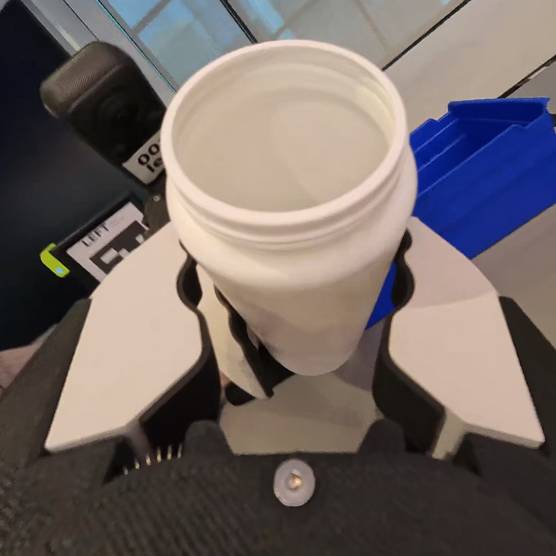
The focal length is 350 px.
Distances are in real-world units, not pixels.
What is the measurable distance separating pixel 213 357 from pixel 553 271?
324 millimetres

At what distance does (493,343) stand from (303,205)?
8.6 centimetres

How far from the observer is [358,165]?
120 millimetres

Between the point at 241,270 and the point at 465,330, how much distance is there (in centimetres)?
5.3

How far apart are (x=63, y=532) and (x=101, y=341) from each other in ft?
0.121

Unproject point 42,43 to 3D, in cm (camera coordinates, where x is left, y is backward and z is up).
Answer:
(85.8, -125.8, 86.4)

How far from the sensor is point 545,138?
302 mm

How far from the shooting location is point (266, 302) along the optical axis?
0.098 metres

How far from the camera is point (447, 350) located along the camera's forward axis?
0.246 feet

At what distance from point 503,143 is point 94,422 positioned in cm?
36.9

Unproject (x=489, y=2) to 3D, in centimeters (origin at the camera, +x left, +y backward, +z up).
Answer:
(-150.8, -220.0, 196.2)

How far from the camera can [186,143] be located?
0.321 feet

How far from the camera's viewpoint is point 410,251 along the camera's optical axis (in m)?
0.104

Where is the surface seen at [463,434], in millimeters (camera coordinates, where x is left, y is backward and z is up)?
(-32, -63, -26)

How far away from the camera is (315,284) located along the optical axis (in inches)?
3.38

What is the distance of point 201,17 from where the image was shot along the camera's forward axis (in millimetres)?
2444

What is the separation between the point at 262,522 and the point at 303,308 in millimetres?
54

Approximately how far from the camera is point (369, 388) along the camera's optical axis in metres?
0.349
